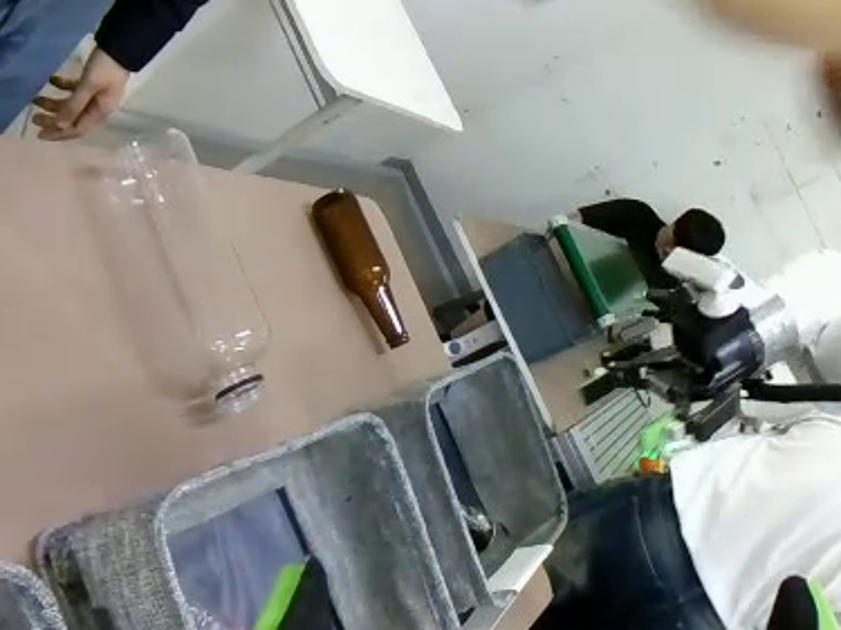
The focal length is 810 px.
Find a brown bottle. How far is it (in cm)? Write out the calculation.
Pixel: (346, 234)
Edge pixels: (328, 196), (398, 344)
Size in the image = √((398 - 328)² + (344 - 196)²) = 164 px
Physical size ≈ 18.5 cm
Depth = focal length · physical size / size in the image = 810 · 18.5 / 164 = 91.4 cm
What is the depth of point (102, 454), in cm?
51.2
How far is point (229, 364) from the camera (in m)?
0.669
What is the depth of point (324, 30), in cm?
116.6
